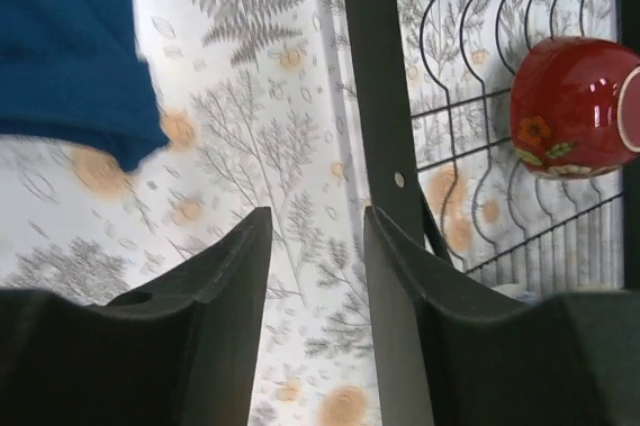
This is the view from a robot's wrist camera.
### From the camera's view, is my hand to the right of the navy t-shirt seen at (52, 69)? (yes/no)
Yes.

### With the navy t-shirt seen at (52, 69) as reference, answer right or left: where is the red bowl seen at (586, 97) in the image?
Right.

